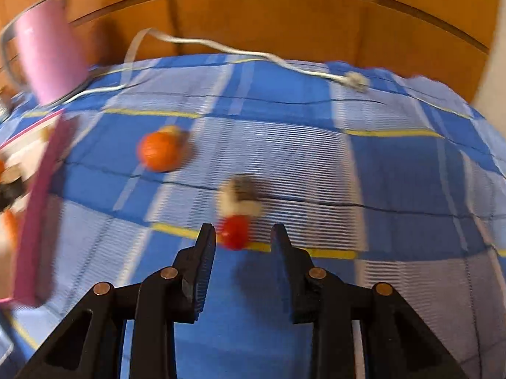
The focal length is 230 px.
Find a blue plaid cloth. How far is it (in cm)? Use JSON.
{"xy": [395, 184], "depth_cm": 19.4}
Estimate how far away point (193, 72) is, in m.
0.370
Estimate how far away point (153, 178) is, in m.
0.211
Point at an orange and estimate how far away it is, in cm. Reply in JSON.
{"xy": [158, 149], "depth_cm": 19.8}
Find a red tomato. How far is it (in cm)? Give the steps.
Location: (234, 229)
Edges: (233, 215), (233, 249)
Span in the image = 249 - 215 = 34 px
Physical span ~ 2.4 cm
Distance from the camera = focal length * physical span / span in the image = 230 * 2.4 / 34 = 16.2 cm
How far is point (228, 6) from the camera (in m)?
0.362
